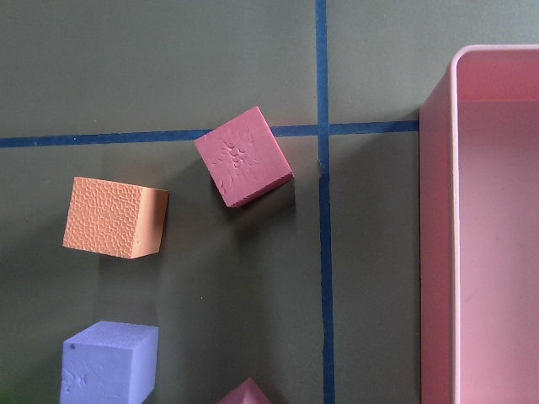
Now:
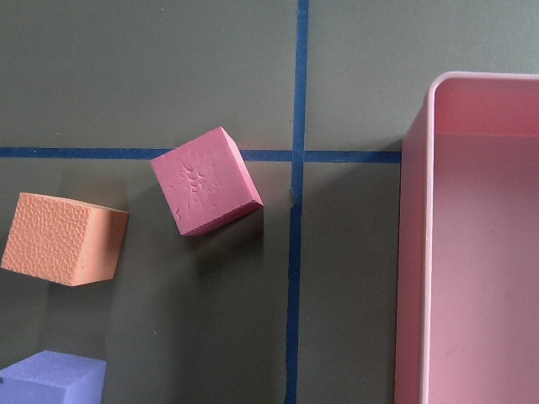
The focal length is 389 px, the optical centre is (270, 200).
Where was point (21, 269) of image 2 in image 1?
[82, 247]
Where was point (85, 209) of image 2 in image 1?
[137, 189]
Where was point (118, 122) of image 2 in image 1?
[151, 107]
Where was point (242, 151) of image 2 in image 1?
[272, 127]
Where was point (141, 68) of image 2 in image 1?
[169, 54]
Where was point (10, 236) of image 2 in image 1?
[69, 218]
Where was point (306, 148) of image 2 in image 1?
[330, 122]
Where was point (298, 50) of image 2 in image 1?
[318, 29]
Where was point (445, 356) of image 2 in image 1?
[465, 302]
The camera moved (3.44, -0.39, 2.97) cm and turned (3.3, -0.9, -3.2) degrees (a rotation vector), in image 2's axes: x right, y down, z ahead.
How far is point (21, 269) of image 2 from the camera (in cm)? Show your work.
Same point in image 1: (82, 247)
Lens distortion: small
Corrected for the turn = (82, 247) rotated by (-3.3, 0.9, 3.2) degrees = (85, 259)
Parallax in x = 85 - 21 = 64 px
Pixels from centre = 85 - 270 = -185 px
Depth = (focal length * move right - pixels from centre * move ahead) / parallax = (389 * 3.44 - (-185) * 2.97) / 64 = (1338.16 - (-549.45)) / 64 = 1887.61 / 64 = 29.5 cm
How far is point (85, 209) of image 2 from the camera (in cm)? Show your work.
Same point in image 1: (137, 189)
Lens distortion: small
Corrected for the turn = (137, 189) rotated by (-3.3, 0.9, 3.2) degrees = (144, 204)
Parallax in x = 144 - 85 = 59 px
Pixels from centre = 144 - 270 = -126 px
Depth = (focal length * move right - pixels from centre * move ahead) / parallax = (389 * 3.44 - (-126) * 2.97) / 59 = (1338.16 - (-374.22)) / 59 = 1712.38 / 59 = 29.0 cm
